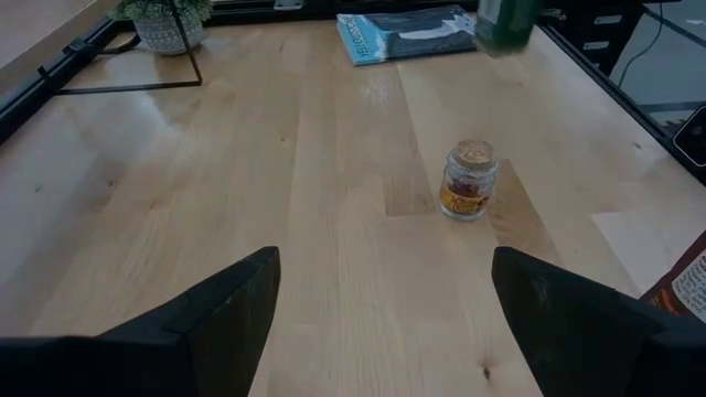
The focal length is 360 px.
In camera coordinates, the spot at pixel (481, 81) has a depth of 457 mm.
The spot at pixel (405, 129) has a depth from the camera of 387 mm.
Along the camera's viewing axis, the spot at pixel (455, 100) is 425 mm out.
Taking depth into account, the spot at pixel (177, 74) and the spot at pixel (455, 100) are 382 mm apart.
